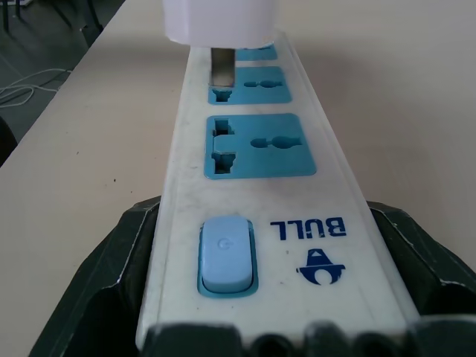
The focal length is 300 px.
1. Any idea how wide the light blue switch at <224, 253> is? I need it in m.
Around 0.011 m
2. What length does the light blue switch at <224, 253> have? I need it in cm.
Around 1.7 cm
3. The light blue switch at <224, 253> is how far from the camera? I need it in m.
Around 0.065 m
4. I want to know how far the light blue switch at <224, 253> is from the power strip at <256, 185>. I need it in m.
Around 0.021 m
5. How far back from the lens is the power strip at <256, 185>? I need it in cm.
Around 7.7 cm
